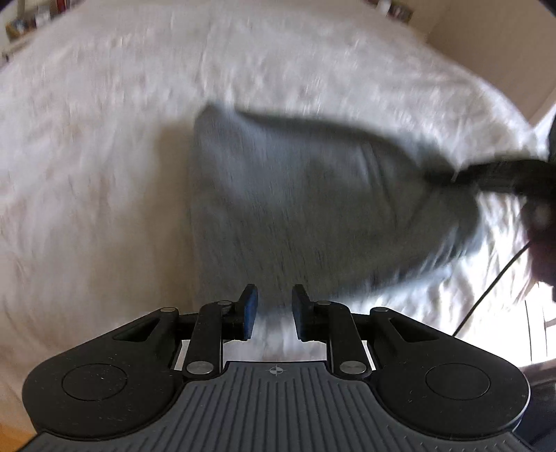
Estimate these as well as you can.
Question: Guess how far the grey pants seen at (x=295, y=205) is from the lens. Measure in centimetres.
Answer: It's roughly 24.4 centimetres from the lens.

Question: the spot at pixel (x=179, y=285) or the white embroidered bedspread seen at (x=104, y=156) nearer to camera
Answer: The spot at pixel (x=179, y=285), by the look of it.

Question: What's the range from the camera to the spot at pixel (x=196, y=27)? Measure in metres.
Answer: I'd say 0.472 metres.

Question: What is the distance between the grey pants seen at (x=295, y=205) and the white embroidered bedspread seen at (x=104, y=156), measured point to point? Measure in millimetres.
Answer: They're about 239 millimetres apart.

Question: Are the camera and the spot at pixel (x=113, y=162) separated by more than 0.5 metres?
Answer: no

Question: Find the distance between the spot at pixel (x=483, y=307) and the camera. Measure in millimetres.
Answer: Estimated at 259 millimetres.

